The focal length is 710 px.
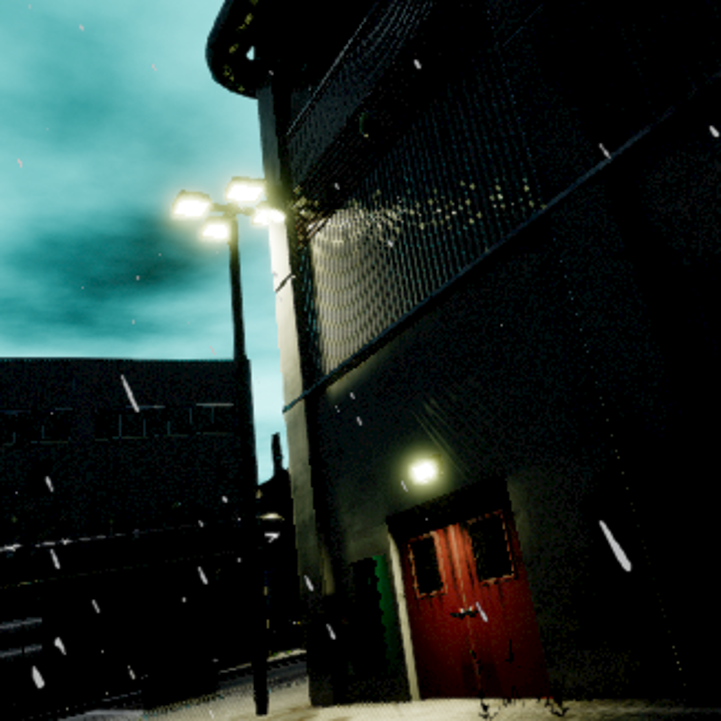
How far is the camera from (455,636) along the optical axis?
394 inches

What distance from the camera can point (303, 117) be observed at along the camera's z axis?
1474cm

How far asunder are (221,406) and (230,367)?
2289mm

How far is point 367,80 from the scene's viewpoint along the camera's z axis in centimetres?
1221

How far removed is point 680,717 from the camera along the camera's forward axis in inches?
239

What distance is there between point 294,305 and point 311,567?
4736mm

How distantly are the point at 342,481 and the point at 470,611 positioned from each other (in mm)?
3729

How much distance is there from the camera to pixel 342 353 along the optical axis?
1282 cm

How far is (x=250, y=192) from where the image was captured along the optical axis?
15.5 meters

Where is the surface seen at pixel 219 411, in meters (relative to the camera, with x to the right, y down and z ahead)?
(-7.45, 2.29, 41.03)

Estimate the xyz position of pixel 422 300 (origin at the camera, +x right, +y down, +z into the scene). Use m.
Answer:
(0.91, -0.91, 10.07)

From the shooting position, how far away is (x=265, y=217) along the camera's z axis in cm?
1662

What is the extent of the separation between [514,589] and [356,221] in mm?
6580

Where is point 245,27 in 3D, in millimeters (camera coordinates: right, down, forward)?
(-2614, -7600, 15330)

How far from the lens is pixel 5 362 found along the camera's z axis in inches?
1455

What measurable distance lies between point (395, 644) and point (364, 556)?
4.65 ft

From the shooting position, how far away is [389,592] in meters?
11.2
